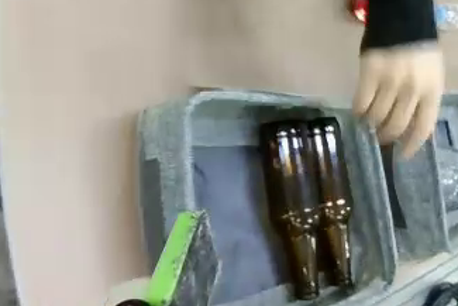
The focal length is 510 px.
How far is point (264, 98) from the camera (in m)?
0.47
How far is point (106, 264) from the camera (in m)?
0.41
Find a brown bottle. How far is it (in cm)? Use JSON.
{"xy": [289, 184], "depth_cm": 52.1}
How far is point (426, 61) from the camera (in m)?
0.47
